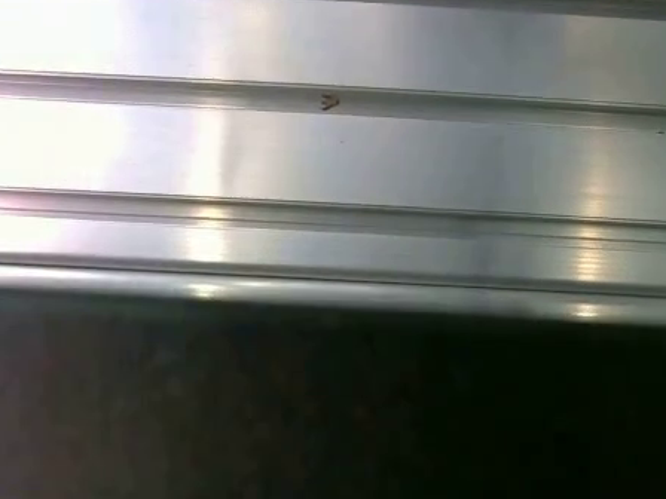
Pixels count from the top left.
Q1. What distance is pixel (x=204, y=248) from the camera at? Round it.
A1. Roughly 20 centimeters from the viewpoint.

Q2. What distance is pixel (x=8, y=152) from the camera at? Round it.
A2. Roughly 21 centimeters from the viewpoint.

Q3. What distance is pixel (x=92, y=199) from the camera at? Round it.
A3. Roughly 20 centimeters from the viewpoint.

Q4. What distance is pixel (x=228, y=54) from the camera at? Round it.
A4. Roughly 21 centimeters from the viewpoint.

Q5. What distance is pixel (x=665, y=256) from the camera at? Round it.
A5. Roughly 19 centimeters from the viewpoint.

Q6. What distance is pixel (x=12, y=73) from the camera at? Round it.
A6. Roughly 21 centimeters from the viewpoint.

